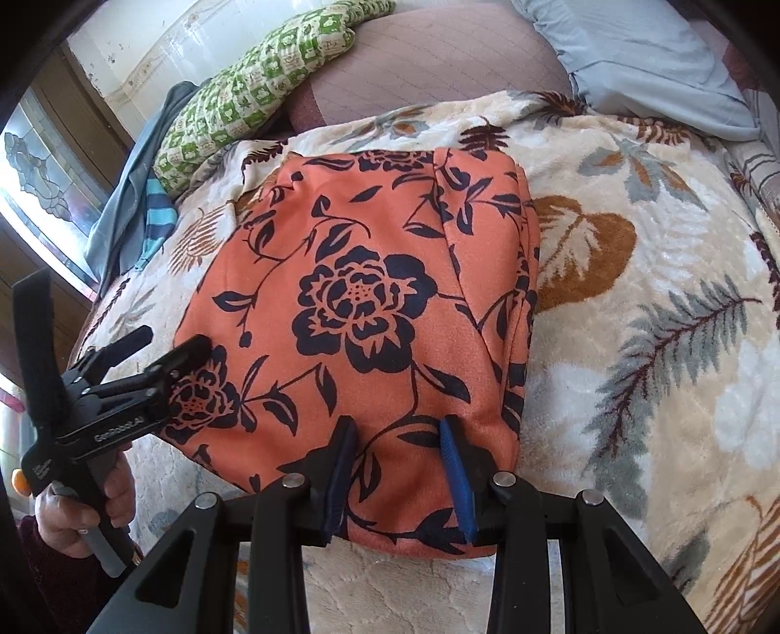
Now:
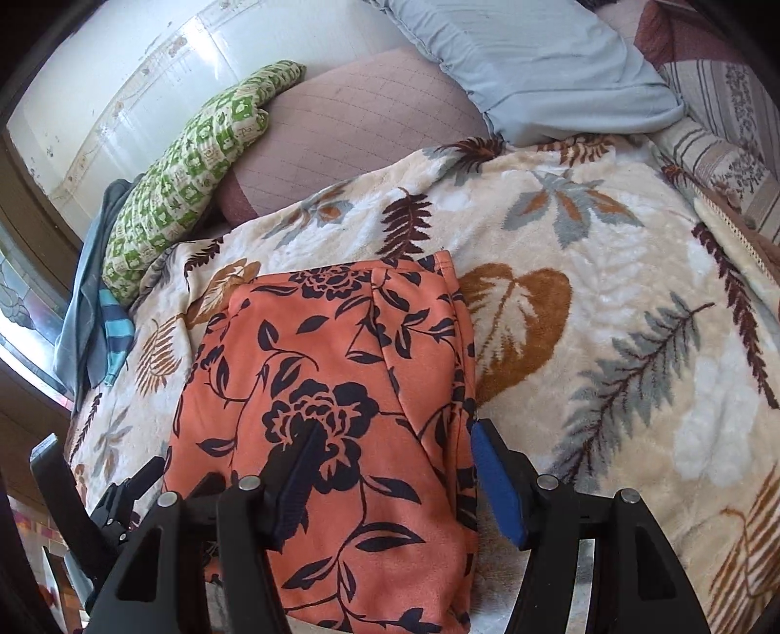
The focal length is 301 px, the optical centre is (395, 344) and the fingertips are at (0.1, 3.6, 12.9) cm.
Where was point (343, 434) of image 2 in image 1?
[394, 310]
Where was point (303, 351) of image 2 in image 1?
[356, 218]
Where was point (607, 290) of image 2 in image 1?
[668, 249]
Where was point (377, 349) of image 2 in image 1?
[438, 225]
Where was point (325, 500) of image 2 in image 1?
[364, 380]
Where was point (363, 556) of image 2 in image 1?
[405, 448]
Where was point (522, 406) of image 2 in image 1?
[581, 323]
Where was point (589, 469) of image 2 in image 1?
[644, 393]
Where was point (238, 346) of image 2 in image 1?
[288, 217]
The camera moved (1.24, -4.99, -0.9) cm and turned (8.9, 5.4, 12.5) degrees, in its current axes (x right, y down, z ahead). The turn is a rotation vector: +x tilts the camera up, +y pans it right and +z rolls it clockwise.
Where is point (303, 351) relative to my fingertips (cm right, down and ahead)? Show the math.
In image 1: (356, 218)
Lens distortion: too large to triangulate
Depth ≈ 18.9 cm
Right of the camera ≈ -6.0 cm
Down from the camera ≈ 0.5 cm
From the fingertips = (right, down, depth) − fingertips = (-6.0, 0.5, 18.9) − (0.1, 3.6, 12.9) = (-6.1, -3.1, 6.0) cm
Between the fingers? no
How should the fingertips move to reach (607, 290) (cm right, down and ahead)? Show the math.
In image 1: (668, 249)
Lens distortion: too large to triangulate
Depth ≈ 19.9 cm
Right of the camera ≈ 17.3 cm
Down from the camera ≈ -4.4 cm
From the fingertips = (right, down, depth) − fingertips = (17.3, -4.4, 19.9) − (0.1, 3.6, 12.9) = (17.2, -8.0, 7.0) cm
Between the fingers? no
